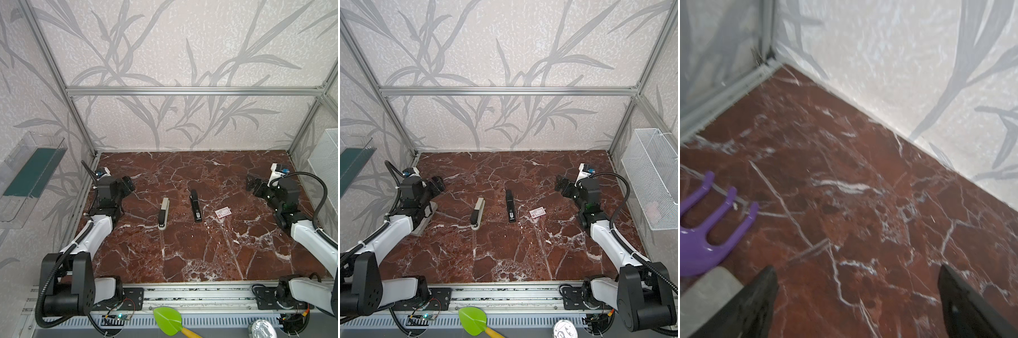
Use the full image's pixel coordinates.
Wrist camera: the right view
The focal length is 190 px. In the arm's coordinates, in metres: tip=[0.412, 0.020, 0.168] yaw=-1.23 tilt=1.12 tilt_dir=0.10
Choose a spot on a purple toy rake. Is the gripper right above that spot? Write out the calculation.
Purple toy rake: pixel (683, 240)
Going straight down, the gripper lands at: (791, 295)
Error right in the picture ≈ -0.115 m
Error up in the picture ≈ 0.043 m
Picture right, in the arm's axes = (cos(yaw), sin(yaw)) = (cos(-1.23), sin(-1.23)) = (0.334, -0.942)
Picture up, in the arm's axes = (-sin(yaw), cos(yaw)) = (0.942, 0.334)
Move = error right × picture right + error up × picture up = -0.115 × (0.334, -0.942) + 0.043 × (0.942, 0.334) = (0.002, 0.123) m
Target = tip + move = (0.412, 0.020) + (0.002, 0.123) = (0.414, 0.143) m
Distance to move = √(0.002² + 0.123²) = 0.123 m
Lined up (within 0.02 m)? 0.123 ≥ 0.02, so no
